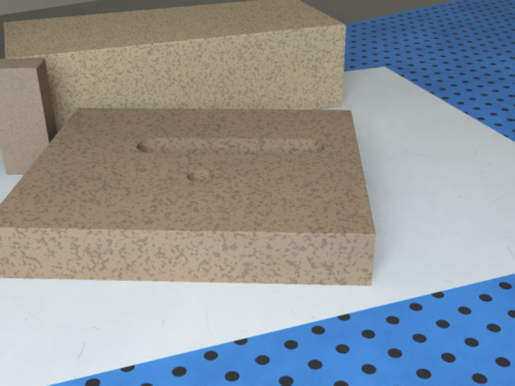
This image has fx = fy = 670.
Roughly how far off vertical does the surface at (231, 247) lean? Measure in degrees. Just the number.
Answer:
0
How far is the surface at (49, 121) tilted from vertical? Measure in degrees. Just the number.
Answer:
1
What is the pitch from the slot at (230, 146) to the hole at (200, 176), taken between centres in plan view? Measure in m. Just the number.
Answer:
0.043
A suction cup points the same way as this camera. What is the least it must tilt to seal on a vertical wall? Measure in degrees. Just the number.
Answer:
28
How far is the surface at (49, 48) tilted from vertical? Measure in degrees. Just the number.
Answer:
90
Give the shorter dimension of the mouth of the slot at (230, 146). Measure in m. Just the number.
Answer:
0.023
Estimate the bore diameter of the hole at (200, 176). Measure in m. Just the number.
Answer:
0.015
